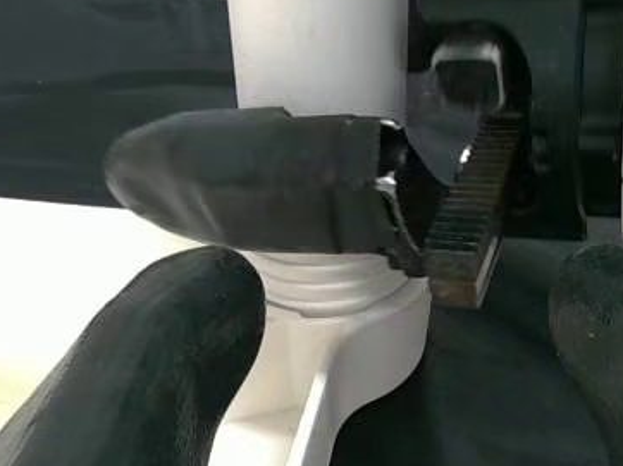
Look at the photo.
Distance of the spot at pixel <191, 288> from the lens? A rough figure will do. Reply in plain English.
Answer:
The spot at pixel <191, 288> lies at roughly 0.09m from the camera.
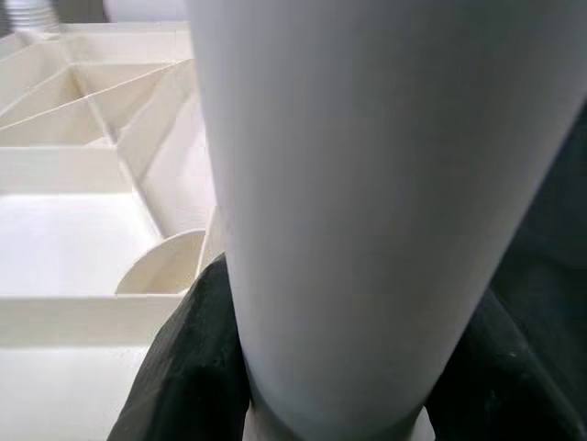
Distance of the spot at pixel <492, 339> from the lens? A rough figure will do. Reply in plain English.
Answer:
The spot at pixel <492, 339> lies at roughly 0.06m from the camera.
